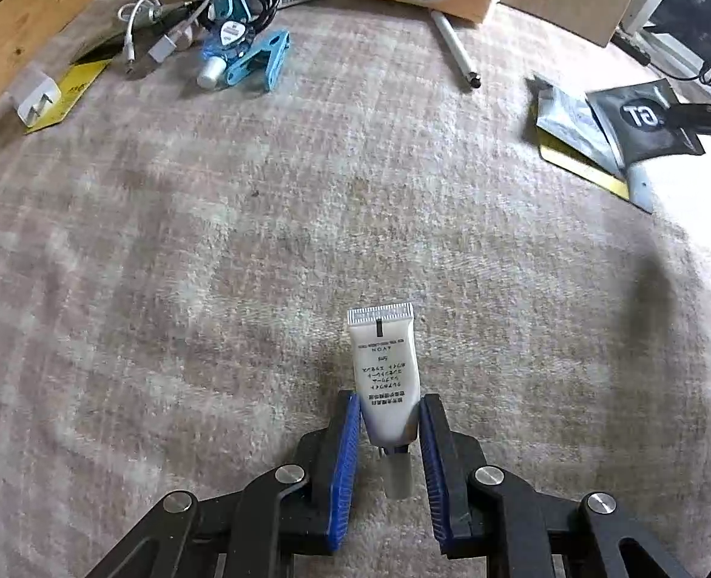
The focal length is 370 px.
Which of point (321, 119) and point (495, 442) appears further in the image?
point (321, 119)

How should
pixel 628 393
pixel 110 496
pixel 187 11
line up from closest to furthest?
pixel 110 496, pixel 628 393, pixel 187 11

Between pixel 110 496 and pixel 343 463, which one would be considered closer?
pixel 343 463

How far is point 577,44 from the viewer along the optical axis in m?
0.267

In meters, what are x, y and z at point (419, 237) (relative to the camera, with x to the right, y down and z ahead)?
(0.030, -0.024, 0.170)

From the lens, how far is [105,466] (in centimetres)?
12.5

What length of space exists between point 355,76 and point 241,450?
0.214 metres

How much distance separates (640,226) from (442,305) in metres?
0.158

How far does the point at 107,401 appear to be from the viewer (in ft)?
0.442

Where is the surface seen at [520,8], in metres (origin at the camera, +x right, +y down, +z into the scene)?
(0.159, -0.287, 0.271)

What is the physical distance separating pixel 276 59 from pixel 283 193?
9.7 centimetres

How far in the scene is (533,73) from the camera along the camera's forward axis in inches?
9.08

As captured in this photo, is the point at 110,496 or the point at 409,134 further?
the point at 409,134

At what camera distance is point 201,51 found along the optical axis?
0.209 metres

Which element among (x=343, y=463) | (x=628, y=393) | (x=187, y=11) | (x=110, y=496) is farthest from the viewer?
(x=187, y=11)

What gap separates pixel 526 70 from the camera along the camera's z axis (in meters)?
0.231

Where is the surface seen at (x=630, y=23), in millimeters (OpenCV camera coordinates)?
(359, -368, 301)

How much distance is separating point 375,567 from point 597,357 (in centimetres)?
14.5

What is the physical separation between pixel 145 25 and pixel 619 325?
0.378m

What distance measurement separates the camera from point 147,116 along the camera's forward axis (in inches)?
7.34

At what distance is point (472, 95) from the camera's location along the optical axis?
0.689ft

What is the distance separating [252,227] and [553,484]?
0.182 m

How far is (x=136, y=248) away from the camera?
0.520 ft
